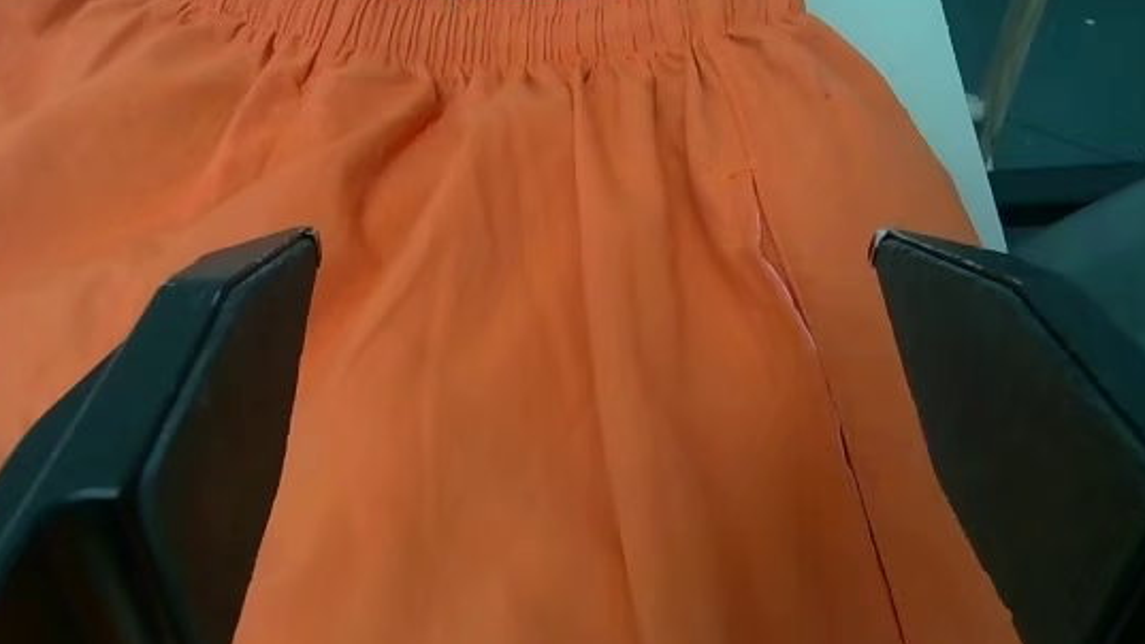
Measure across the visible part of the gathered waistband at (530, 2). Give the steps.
Real span ≈ 19.3 cm
Endpoints: (186, 0), (800, 4)
Span in pixels = √((800 - 186)² + (4 - 0)²) = 614 px
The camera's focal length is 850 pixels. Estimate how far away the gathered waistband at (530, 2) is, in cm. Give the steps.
Depth = focal length × real span / span in pixels = 850 × 19.3 / 614 = 26.7 cm
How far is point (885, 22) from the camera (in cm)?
25.8
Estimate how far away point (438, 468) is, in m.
0.189
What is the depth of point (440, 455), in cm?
19.0
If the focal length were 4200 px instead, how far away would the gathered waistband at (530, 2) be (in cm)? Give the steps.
Depth = focal length × real span / span in pixels = 4200 × 19.3 / 614 = 132.0 cm
